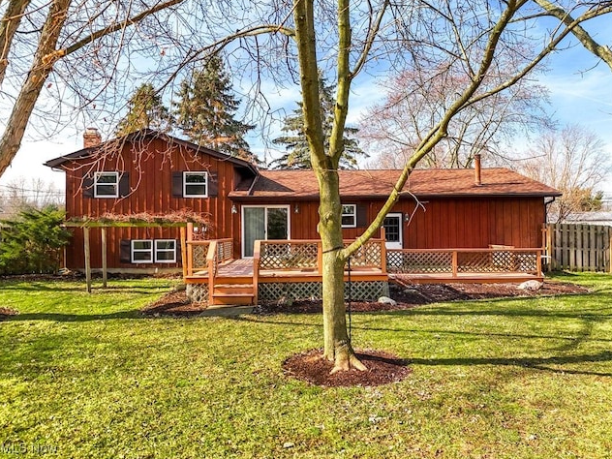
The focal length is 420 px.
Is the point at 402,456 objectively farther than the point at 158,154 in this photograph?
No

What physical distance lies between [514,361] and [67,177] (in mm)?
14247

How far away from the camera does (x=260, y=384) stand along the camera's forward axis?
163 inches

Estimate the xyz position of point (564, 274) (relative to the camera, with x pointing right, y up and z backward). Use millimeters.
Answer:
(8002, -1395, -13062)

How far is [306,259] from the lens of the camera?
9.38 meters

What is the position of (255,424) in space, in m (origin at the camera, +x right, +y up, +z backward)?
(-0.40, -1.52, -3.29)

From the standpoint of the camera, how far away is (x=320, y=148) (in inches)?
171

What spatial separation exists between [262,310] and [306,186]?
7227 millimetres

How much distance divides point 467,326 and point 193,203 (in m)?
10.1

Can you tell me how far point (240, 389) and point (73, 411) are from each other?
4.66ft

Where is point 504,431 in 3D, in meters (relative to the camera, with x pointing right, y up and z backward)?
(1.47, -1.49, -3.11)

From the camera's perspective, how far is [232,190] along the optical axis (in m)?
14.1

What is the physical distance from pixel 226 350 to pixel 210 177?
31.1 feet

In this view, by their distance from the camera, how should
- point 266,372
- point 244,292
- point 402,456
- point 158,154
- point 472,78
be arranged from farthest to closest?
point 158,154 → point 244,292 → point 266,372 → point 472,78 → point 402,456

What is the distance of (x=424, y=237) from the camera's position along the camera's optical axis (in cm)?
1397

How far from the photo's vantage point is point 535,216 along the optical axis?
1381cm

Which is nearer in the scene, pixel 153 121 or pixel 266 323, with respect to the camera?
pixel 153 121

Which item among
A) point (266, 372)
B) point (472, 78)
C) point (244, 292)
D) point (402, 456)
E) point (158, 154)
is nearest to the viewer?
point (402, 456)

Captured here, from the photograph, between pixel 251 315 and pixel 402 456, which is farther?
pixel 251 315

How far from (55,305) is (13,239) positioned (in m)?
6.04

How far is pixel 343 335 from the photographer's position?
14.9 ft

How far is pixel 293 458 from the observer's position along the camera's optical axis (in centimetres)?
280

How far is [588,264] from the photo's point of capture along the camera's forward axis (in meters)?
13.6
